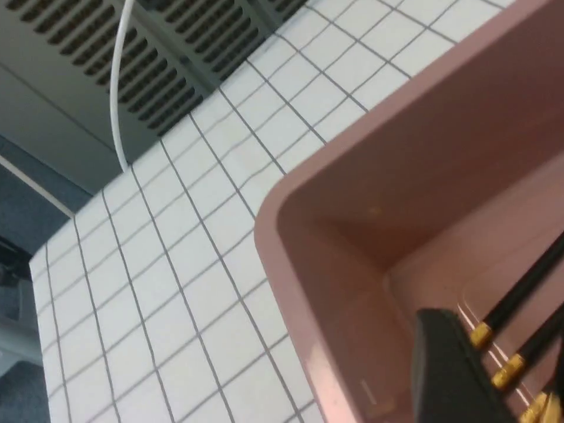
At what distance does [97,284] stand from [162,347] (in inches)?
3.86

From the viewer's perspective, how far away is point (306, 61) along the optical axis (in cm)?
40.0

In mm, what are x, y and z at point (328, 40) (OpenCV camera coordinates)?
(35, -128, 399)

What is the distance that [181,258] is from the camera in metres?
0.365

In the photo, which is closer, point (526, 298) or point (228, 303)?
point (526, 298)

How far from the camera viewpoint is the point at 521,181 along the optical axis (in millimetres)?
262

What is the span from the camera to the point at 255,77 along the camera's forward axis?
42.5 centimetres

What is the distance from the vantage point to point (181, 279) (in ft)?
1.161

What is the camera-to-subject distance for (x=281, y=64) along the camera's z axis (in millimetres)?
416

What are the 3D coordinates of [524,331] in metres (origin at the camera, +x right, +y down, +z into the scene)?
(0.102, 0.050, 0.223)

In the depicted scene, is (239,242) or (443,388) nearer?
(443,388)

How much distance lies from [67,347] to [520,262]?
12.01 inches

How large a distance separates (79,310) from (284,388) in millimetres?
195

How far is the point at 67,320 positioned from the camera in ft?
1.300

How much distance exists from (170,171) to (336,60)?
0.154 metres

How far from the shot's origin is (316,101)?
0.371 meters

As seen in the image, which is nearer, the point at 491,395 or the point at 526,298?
the point at 491,395

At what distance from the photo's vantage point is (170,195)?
1.338 feet

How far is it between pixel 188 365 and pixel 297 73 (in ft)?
0.728

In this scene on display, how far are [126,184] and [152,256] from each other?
0.094 meters

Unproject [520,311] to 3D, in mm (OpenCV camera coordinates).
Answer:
(102, 43, 228)

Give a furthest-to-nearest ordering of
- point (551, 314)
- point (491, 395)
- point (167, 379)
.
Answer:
point (167, 379), point (551, 314), point (491, 395)

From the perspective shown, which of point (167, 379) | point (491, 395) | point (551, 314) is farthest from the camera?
point (167, 379)
